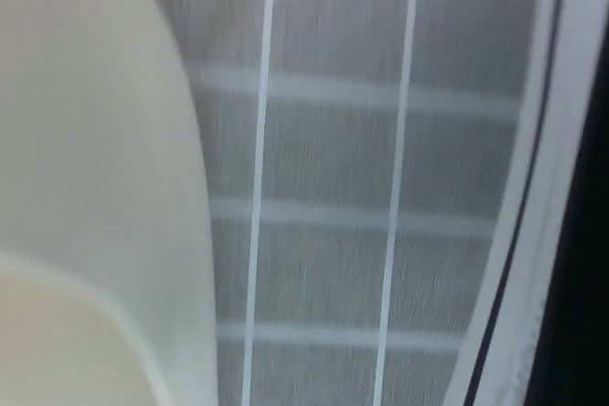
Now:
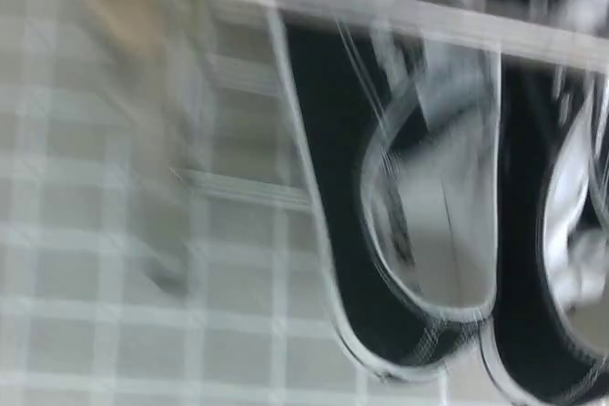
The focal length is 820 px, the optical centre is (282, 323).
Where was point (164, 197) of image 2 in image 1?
out of view
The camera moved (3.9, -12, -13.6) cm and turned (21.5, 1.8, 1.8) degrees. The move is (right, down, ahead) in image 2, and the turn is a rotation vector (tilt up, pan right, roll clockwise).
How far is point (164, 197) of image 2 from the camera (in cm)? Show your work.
In image 1: out of view, so can't triangulate
Depth by eye ≈ 49.1 cm
